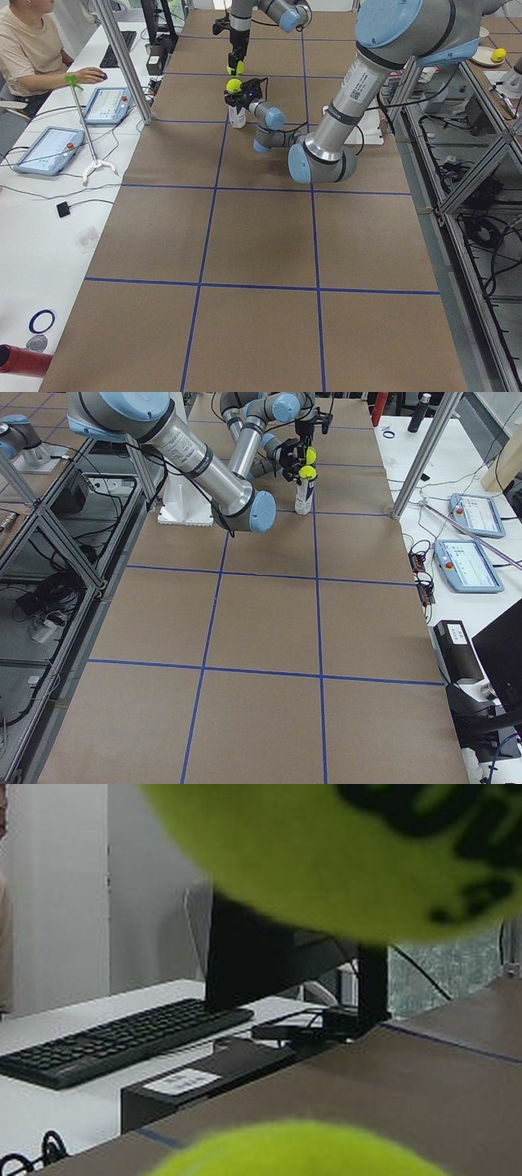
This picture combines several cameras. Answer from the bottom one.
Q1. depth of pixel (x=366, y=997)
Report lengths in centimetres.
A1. Roughly 117.7 cm.

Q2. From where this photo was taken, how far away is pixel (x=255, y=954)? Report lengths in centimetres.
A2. Roughly 104.9 cm.

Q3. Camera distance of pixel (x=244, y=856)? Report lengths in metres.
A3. Roughly 0.088 m.

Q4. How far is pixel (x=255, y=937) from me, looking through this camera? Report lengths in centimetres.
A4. Roughly 104.3 cm.

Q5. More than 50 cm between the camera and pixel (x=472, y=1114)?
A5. Yep.

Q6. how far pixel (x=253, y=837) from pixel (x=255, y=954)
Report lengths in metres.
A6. Roughly 0.964 m.

